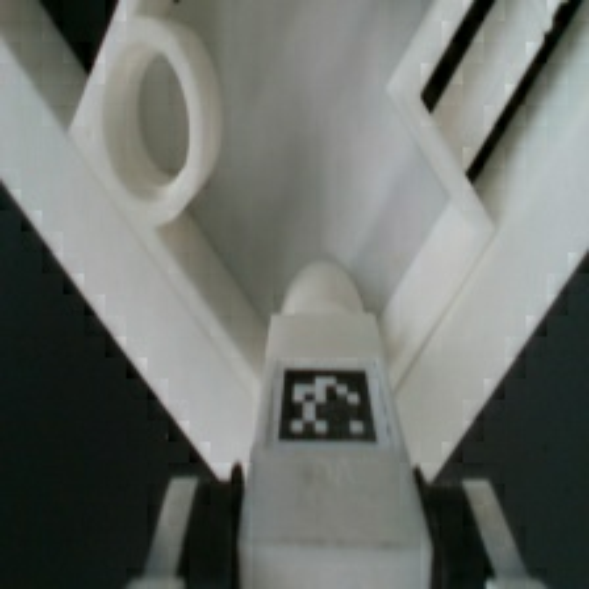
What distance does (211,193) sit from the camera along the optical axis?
5.79 inches

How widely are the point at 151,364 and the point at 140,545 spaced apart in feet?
0.231

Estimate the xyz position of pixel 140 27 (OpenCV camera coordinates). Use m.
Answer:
(-0.043, -0.040, 0.113)

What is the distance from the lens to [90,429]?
169 mm

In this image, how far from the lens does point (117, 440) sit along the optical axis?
169 mm

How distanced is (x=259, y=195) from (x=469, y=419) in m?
0.081

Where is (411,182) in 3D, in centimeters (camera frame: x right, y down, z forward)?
(3.9, -2.1, 14.3)

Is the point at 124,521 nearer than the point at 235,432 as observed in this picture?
No

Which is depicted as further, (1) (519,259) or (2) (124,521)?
(2) (124,521)

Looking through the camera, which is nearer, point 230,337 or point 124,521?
point 230,337

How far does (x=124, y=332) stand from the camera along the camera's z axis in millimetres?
130

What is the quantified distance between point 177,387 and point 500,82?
4.39 inches

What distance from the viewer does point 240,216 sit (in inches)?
5.83

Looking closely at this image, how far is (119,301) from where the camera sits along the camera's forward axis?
5.05 inches

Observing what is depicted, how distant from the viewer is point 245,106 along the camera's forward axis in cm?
14.1

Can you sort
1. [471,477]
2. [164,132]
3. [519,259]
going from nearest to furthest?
[519,259]
[164,132]
[471,477]

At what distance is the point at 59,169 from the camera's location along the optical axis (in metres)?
0.123

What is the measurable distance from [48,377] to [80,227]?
0.061 meters

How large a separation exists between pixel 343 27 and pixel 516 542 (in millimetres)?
133

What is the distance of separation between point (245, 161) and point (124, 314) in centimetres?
4.9

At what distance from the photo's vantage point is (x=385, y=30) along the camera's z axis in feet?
0.443

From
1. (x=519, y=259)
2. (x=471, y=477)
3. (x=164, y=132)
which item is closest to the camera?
(x=519, y=259)

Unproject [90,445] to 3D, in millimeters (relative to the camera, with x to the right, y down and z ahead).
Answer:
(-85, 36, 170)
